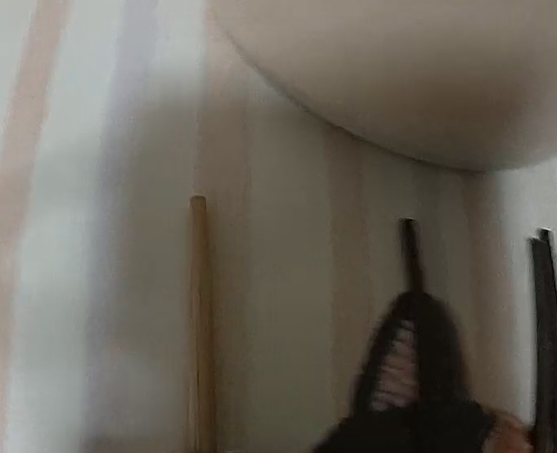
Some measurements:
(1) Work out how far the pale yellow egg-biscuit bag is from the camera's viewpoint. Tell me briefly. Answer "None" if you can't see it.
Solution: None
(2) What's the distance from my viewpoint to the light wooden chopstick? Tell me briefly. Answer "None" if you can't see it.
Solution: Approximately 14.0 centimeters.
(3) In the actual world, the surface at (79, 159) is how far from the surface at (60, 362)? Tell me briefly.
Solution: Approximately 6.6 centimeters.
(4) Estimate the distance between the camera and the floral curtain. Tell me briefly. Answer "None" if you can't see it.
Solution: None
